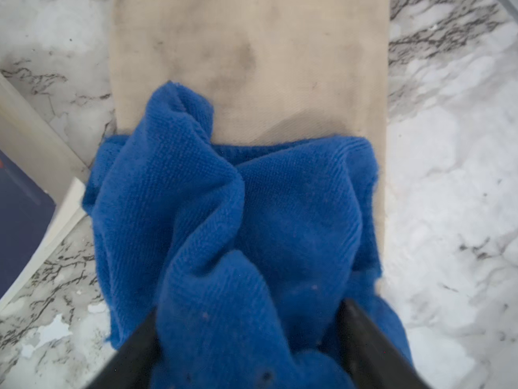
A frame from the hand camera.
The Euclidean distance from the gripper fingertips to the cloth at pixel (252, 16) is 4.7 inches.
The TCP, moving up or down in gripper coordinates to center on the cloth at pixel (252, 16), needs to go 3.6 inches up.
